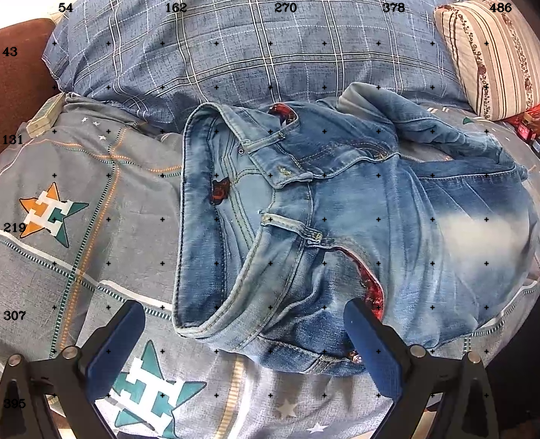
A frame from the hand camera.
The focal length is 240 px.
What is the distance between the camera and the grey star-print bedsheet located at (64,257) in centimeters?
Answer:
16.9 centimetres
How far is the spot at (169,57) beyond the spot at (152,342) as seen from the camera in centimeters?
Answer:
19.5 centimetres
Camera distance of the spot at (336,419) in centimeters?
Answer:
11.5 centimetres
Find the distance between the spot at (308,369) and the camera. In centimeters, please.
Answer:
12.8 centimetres
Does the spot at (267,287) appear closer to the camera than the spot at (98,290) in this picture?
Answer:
yes
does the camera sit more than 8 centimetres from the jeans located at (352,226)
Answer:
yes
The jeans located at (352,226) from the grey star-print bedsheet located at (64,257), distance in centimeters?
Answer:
27.5 centimetres
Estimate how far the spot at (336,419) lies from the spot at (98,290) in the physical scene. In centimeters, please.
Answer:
23.6 centimetres
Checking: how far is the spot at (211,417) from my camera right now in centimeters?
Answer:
11.5 centimetres
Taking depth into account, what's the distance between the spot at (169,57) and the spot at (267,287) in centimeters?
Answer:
45.1 centimetres
